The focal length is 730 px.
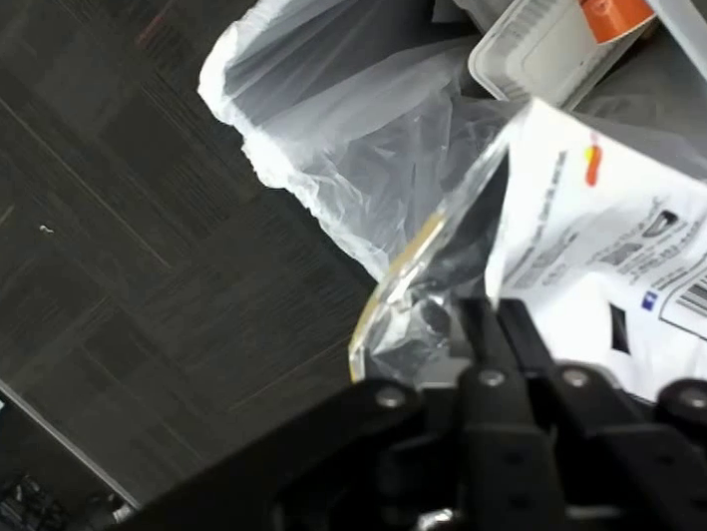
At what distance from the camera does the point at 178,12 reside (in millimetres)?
1500

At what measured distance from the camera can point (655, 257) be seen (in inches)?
6.89

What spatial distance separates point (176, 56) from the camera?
1560 mm

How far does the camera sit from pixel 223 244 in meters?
1.81

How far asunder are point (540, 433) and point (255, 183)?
1608mm

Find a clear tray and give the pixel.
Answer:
(531, 57)

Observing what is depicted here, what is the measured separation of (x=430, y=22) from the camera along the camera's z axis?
1.05m

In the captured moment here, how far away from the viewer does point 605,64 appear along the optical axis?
37.75 inches

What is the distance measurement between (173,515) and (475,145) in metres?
0.81

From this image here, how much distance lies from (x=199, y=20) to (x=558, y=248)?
1.46m

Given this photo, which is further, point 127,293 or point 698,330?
point 127,293

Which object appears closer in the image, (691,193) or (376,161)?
(691,193)

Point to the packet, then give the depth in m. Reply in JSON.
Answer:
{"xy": [635, 258], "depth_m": 0.175}

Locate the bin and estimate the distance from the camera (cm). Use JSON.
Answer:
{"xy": [262, 150], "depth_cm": 72.3}

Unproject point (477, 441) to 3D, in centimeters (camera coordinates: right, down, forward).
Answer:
(1.7, 2.4, 10.1)

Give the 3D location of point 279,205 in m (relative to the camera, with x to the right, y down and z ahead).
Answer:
(-0.170, -0.139, 1.691)

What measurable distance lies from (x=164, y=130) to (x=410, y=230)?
1.07 meters

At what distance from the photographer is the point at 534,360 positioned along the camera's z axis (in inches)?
5.41

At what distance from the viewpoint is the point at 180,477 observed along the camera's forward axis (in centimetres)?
240.5

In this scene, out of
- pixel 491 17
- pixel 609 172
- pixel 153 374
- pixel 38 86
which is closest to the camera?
pixel 609 172
